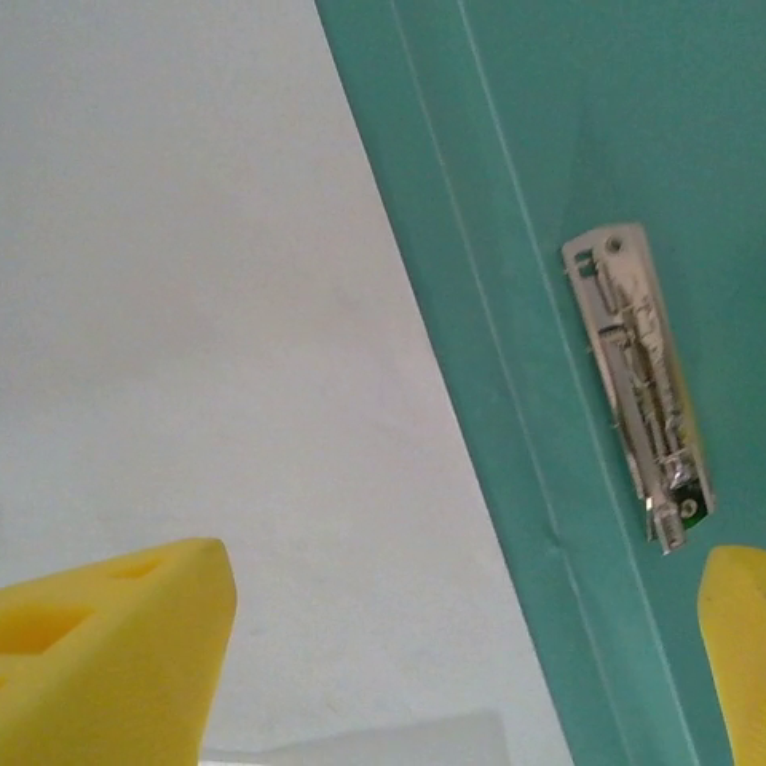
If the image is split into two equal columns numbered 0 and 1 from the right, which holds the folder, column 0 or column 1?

Column 0

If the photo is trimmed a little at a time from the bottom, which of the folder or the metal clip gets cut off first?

The metal clip

